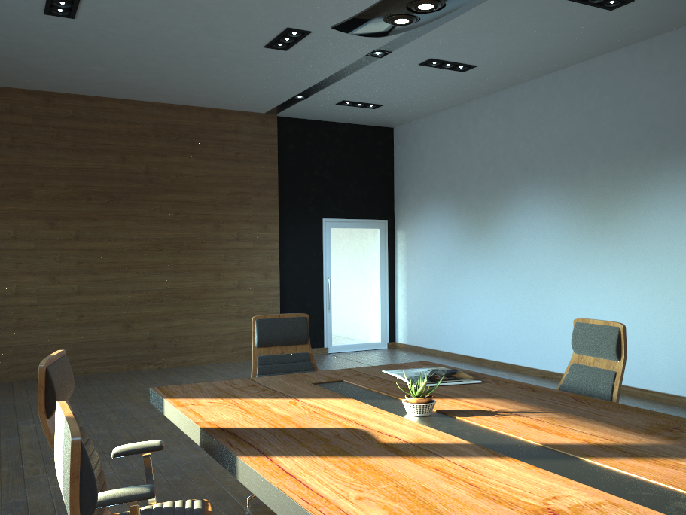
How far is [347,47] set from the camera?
23.3 ft

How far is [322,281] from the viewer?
10652mm

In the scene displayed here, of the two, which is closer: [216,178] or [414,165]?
[216,178]

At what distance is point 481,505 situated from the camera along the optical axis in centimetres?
177

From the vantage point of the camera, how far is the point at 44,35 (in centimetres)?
669

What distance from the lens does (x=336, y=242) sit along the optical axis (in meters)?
10.8

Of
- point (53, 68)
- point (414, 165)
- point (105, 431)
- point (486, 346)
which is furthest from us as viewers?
point (414, 165)

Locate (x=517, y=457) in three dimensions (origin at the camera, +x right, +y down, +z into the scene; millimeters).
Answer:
(589, 674, 2213)

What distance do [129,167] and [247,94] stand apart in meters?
1.90

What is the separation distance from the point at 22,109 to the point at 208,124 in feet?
7.87

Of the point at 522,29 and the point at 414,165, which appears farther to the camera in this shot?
the point at 414,165

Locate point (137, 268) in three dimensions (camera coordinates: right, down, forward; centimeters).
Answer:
(-283, 15, 926)

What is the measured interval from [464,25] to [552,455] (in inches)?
203

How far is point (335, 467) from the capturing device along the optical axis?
212 centimetres

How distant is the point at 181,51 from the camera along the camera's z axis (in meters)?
7.20

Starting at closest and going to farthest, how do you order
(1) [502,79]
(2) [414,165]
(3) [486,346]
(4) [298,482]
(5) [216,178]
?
1. (4) [298,482]
2. (1) [502,79]
3. (3) [486,346]
4. (5) [216,178]
5. (2) [414,165]

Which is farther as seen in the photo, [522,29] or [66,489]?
[522,29]

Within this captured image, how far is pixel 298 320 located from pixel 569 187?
4660 millimetres

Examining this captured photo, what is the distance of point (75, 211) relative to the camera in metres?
8.91

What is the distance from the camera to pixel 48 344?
8.73m

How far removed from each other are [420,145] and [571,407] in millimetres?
8027

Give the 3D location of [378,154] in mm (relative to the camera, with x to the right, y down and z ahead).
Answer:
(590, -1705, 11152)

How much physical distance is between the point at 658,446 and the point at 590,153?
579cm
